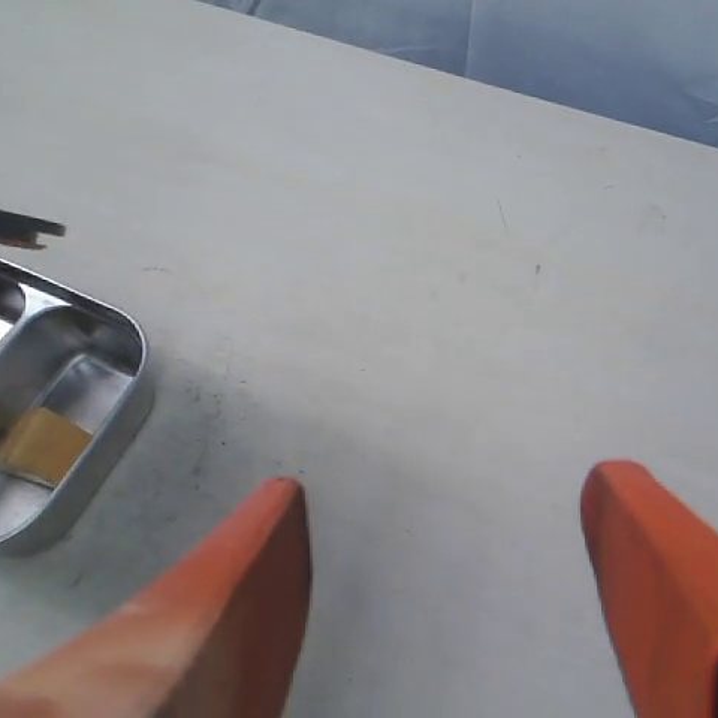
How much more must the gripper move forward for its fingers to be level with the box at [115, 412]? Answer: That'd be 261 millimeters.
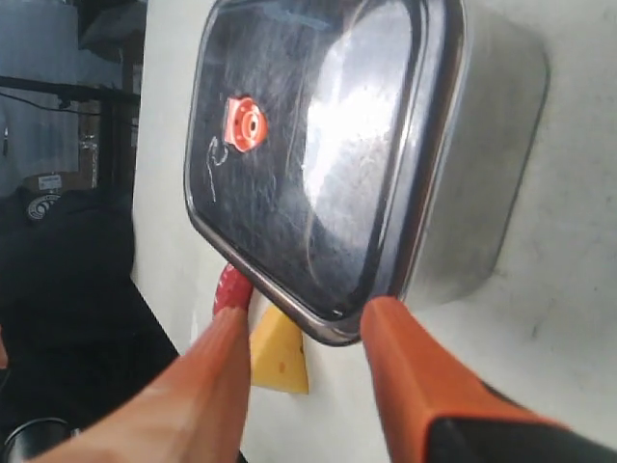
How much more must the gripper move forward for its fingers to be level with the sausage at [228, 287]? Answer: That'd be 262 millimeters.
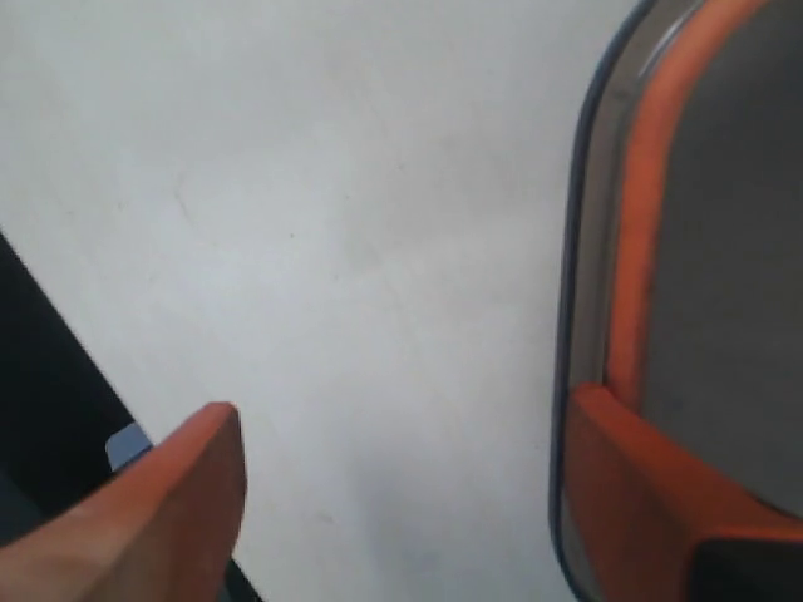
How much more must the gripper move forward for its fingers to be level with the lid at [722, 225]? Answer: That'd be 30 millimeters.
